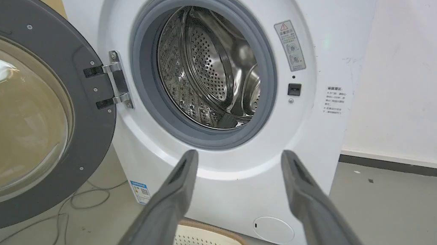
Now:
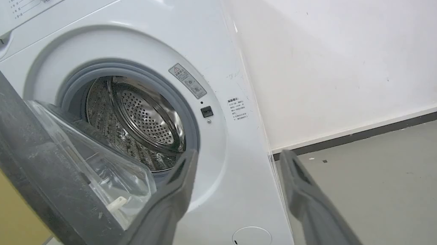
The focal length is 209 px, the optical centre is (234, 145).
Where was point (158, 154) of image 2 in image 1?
[206, 106]
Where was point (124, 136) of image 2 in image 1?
[181, 76]
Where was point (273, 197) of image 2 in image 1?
hidden
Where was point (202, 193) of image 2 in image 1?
[247, 168]
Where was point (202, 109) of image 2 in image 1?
[290, 85]
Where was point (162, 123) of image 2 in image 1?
[221, 76]
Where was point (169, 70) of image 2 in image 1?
[275, 26]
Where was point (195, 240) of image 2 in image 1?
[217, 206]
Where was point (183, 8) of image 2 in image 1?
out of view
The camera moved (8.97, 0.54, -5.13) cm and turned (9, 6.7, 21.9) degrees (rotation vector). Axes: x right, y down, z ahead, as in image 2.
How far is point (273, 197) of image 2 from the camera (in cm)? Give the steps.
In image 1: hidden, so can't triangulate
Estimated depth ≈ 52.9 cm
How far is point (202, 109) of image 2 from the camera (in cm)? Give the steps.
In image 1: (290, 85)
Lens distortion: small
Without the rotation = (290, 85) rotated by (-9, -6.7, -21.9) degrees = (245, 108)
Disparity in x = 245 − 202 = 43 px
Pixels from centre = 245 − 234 = 11 px
Depth = (focal length × move right − pixels from centre × move ahead) / disparity = (209 × 8.97 − 11 × (-5.13)) / 43 = (1874.73 − (-56.43)) / 43 = 1931.16 / 43 = 44.9 cm
